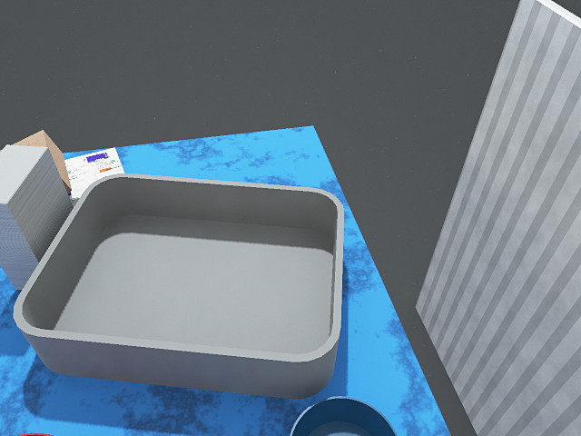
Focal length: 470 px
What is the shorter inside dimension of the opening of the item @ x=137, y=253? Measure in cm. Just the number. 20.7
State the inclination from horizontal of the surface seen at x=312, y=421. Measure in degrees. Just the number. 69
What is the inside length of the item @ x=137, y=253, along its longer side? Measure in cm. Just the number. 28.1
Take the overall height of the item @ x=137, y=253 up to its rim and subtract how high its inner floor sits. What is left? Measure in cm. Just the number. 6.2
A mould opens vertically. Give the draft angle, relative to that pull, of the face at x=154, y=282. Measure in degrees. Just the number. 90
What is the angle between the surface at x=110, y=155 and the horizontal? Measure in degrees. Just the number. 0
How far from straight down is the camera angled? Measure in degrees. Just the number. 46
